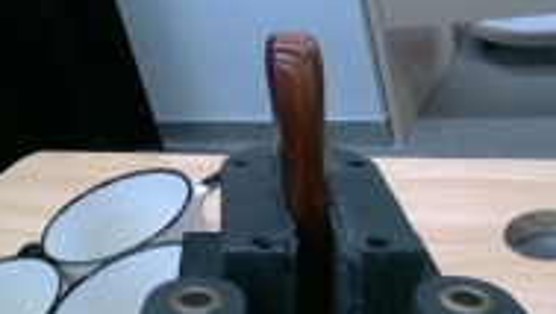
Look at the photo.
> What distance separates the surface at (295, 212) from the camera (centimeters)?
8.9 cm, roughly.
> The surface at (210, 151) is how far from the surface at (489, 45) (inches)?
37.0 in or so.
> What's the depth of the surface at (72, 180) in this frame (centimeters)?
Close to 62.0 cm.
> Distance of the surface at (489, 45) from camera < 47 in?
No
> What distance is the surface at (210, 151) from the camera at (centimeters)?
Estimated at 192.5 cm.
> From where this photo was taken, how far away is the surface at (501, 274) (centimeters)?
Looks like 36.8 cm.
